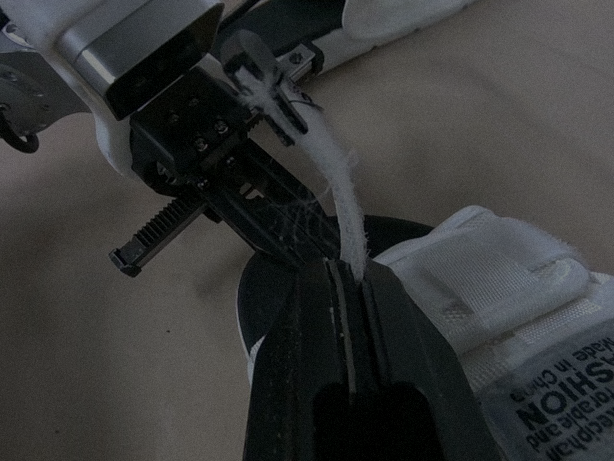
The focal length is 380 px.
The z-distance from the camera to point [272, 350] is 0.06m.
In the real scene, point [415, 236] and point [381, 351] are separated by 0.09m, point to point.
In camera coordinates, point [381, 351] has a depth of 0.06m.
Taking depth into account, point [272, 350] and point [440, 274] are 0.06m apart.
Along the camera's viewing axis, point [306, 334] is 0.06m out.
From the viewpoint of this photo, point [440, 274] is 0.10m away.
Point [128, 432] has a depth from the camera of 0.15m.
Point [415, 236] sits 0.15m from the camera.
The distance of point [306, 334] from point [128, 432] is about 0.13m.
